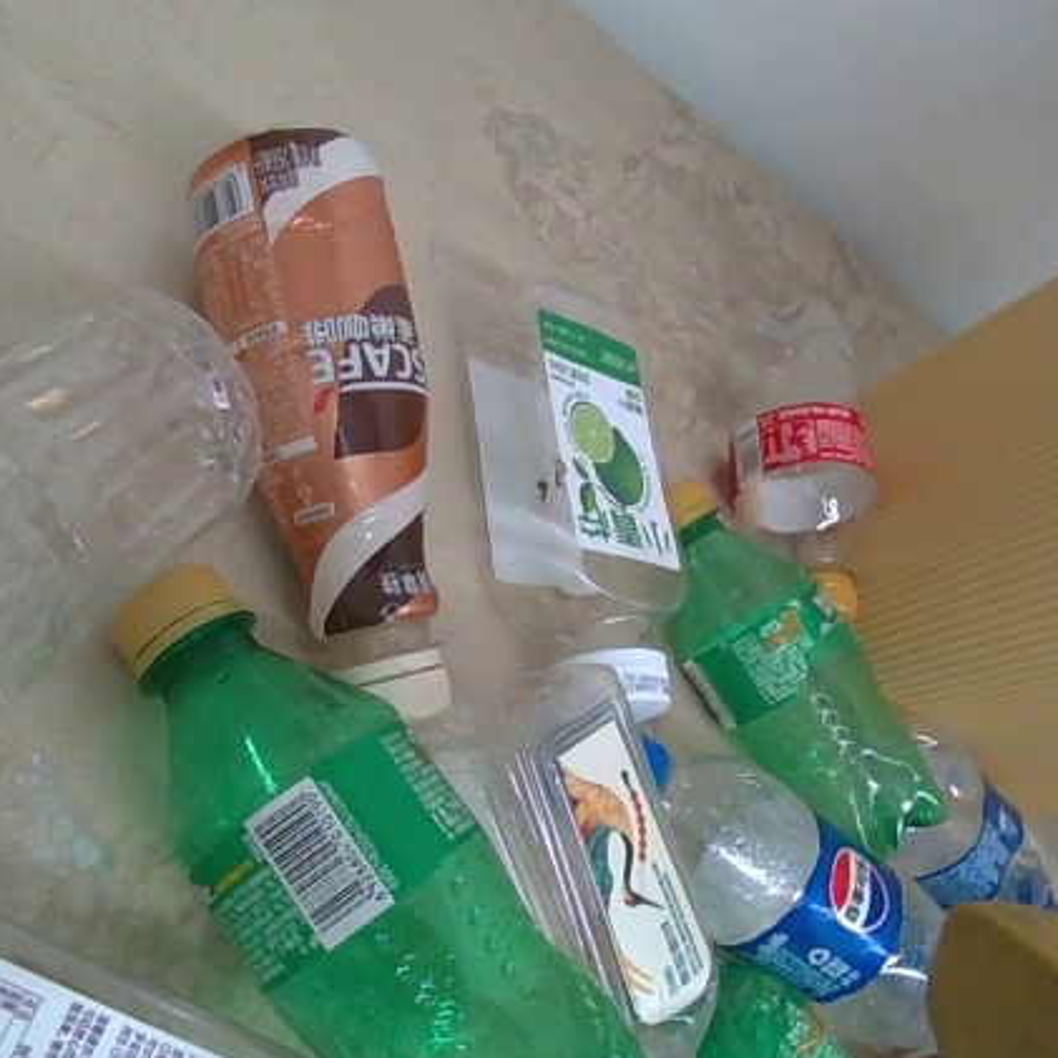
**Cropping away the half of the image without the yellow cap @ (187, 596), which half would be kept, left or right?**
left

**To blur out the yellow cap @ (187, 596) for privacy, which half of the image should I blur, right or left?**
left

